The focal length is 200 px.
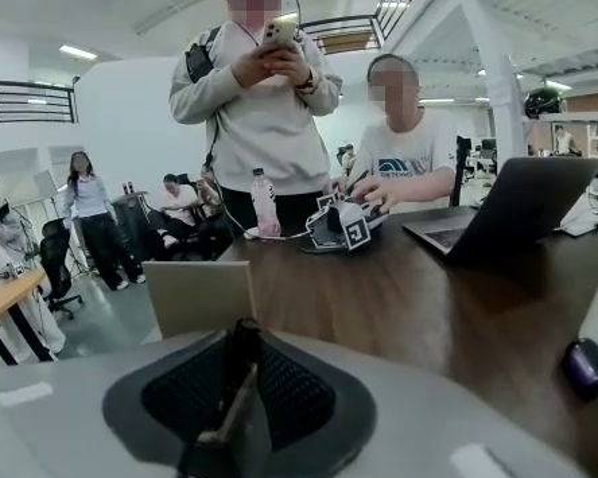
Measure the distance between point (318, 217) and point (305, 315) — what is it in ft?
0.836

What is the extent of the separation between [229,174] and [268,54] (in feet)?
1.260

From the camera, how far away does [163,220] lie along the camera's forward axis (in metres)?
2.204

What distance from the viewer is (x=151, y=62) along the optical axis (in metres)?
1.888

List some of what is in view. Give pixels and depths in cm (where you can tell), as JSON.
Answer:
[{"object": "bottle", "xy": [264, 202], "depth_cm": 55.8}, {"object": "laptop", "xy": [509, 208]}, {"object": "pale box", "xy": [195, 295], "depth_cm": 11.0}, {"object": "dark slim pen", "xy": [241, 352], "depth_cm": 10.3}]

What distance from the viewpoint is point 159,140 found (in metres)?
2.277

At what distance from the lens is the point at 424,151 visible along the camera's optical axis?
0.706m

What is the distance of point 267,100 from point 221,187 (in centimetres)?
33.4

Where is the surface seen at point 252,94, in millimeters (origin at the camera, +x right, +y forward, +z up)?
(-124, 530, 442)

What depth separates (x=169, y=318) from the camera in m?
0.120

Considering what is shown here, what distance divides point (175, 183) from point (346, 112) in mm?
3793

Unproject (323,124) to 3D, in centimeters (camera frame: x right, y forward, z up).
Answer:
(62.0, 414.7, 247.5)

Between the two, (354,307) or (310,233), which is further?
(310,233)

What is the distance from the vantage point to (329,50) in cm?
314.2

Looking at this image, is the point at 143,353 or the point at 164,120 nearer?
the point at 143,353

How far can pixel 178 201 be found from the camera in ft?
7.296

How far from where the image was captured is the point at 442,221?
1.753 ft

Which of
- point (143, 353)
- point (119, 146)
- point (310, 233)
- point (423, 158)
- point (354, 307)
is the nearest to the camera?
point (143, 353)
